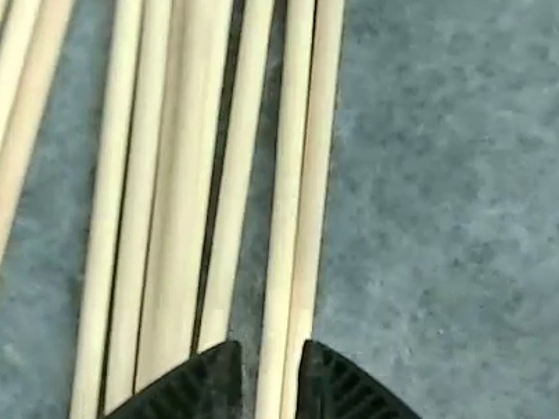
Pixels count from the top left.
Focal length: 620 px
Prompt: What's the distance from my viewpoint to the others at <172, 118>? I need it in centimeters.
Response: 13.5 cm

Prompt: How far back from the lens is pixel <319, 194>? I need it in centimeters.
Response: 13.7 cm

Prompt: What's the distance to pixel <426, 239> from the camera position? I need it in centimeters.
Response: 14.1 cm

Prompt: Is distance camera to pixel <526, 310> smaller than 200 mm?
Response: Yes

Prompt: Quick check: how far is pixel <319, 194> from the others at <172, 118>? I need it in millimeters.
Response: 36 mm

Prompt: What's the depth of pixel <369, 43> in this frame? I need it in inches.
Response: 5.4 in

